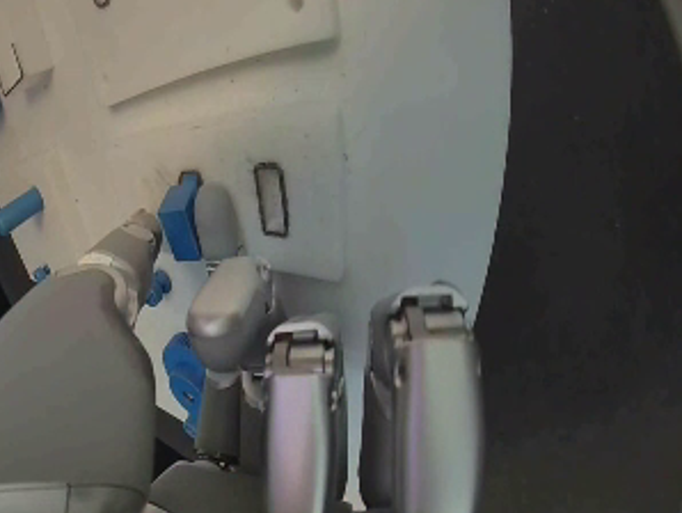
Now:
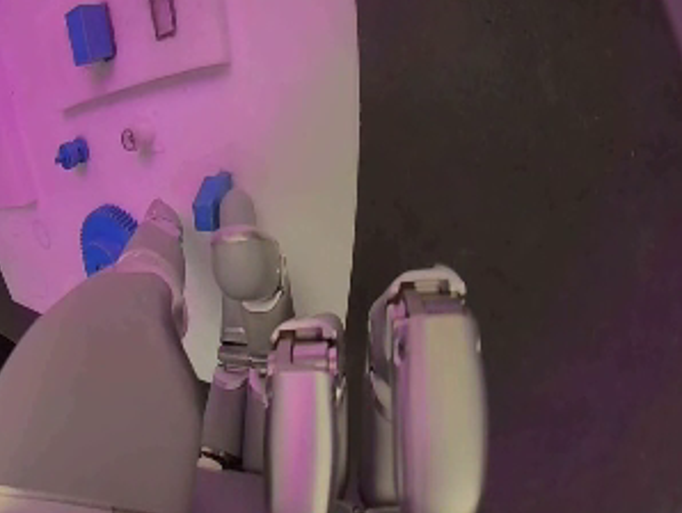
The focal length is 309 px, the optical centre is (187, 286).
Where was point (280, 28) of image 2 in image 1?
[404, 258]
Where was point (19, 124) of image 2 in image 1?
[88, 235]
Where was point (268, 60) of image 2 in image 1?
[386, 284]
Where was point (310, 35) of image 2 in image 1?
[433, 272]
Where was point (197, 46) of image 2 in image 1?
[312, 258]
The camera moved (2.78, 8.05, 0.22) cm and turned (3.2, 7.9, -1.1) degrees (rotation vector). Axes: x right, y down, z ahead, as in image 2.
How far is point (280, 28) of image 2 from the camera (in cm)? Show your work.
In image 1: (404, 258)
Lens distortion: too large to triangulate
Estimated depth ~ 10.3 cm
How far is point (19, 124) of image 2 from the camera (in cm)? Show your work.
In image 1: (88, 235)
Lens distortion: too large to triangulate
Estimated depth ~ 20.7 cm
